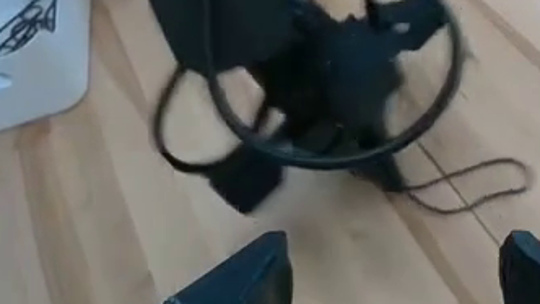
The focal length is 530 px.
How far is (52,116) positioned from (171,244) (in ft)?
0.66

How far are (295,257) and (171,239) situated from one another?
101mm

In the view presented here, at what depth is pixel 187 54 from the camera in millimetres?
255

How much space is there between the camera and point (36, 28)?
1.980 feet

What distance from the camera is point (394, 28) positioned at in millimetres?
345

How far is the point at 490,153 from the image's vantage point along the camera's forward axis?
0.37 metres

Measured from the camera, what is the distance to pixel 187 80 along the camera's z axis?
50.9cm

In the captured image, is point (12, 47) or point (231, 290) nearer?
point (231, 290)

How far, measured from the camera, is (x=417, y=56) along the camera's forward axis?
1.460 feet

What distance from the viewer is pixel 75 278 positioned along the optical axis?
0.43 meters

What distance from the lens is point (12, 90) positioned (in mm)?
500

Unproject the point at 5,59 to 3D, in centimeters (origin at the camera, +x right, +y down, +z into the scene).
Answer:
(-21.2, -7.5, 47.2)

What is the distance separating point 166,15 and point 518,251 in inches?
7.89

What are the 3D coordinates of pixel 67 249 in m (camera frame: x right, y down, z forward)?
(-0.157, 0.077, 0.443)

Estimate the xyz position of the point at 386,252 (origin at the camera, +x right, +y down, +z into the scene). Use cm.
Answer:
(8.1, 7.0, 35.8)

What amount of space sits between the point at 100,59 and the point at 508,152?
402 mm

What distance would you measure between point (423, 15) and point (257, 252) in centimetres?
29.7

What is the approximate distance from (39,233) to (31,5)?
0.955ft

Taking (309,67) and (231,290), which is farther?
(309,67)

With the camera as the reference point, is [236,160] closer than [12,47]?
Yes

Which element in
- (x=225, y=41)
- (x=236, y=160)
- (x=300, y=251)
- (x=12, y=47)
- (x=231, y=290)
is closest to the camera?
(x=231, y=290)

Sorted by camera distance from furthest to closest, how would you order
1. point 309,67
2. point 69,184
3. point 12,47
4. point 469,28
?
1. point 12,47
2. point 69,184
3. point 469,28
4. point 309,67

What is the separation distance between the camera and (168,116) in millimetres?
491
